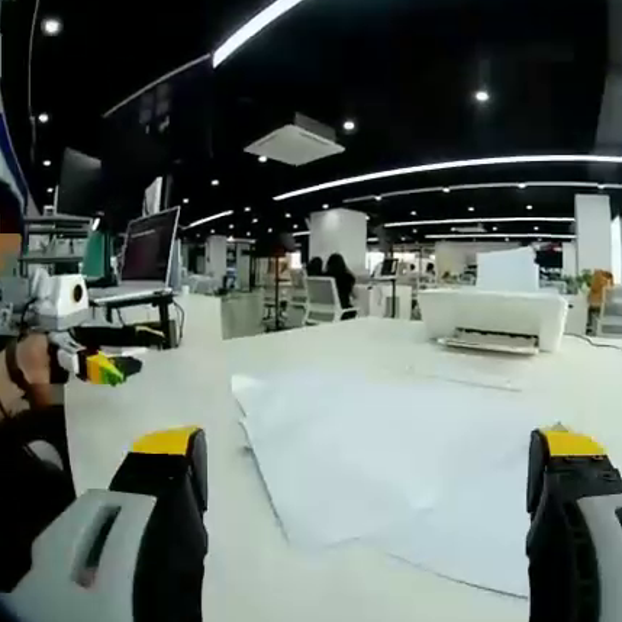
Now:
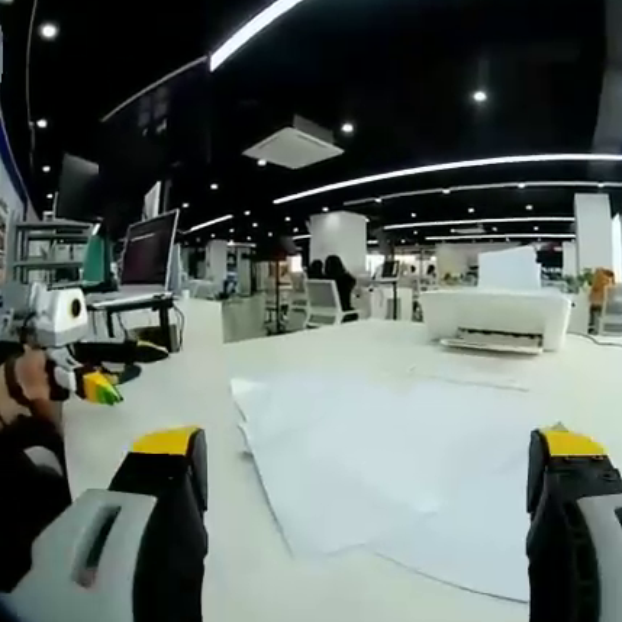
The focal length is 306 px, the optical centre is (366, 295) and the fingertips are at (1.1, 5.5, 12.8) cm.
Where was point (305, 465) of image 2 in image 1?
[304, 460]
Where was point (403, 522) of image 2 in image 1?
[402, 517]
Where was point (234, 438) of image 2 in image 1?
[234, 434]
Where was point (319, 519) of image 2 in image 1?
[318, 513]
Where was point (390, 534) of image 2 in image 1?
[389, 528]
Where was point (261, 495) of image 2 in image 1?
[261, 488]
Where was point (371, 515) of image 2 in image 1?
[370, 509]
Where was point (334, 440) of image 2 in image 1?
[332, 435]
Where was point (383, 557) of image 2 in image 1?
[389, 555]
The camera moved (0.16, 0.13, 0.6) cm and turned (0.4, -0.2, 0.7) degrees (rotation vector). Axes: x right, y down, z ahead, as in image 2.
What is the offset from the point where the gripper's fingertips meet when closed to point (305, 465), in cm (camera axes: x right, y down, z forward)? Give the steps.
Match in image 1: (304, 460)
Lens distortion: too large to triangulate
Depth: about 26.3 cm
Right of the camera: about -6.0 cm
Down from the camera: about 16.7 cm
From the fingertips = (right, down, depth) - fingertips = (-6.0, 16.7, 26.3) - (1.1, 5.5, 12.8) = (-7.1, 11.2, 13.5) cm
Would the fingertips close on that exact spot? no
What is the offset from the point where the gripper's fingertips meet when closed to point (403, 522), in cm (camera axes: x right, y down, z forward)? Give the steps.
Match in image 1: (402, 517)
Lens distortion: too large to triangulate
Depth: about 18.4 cm
Right of the camera: about 2.8 cm
Down from the camera: about 17.3 cm
From the fingertips = (right, down, depth) - fingertips = (2.8, 17.3, 18.4) - (1.1, 5.5, 12.8) = (1.7, 11.8, 5.6) cm
Would the fingertips close on that exact spot? no
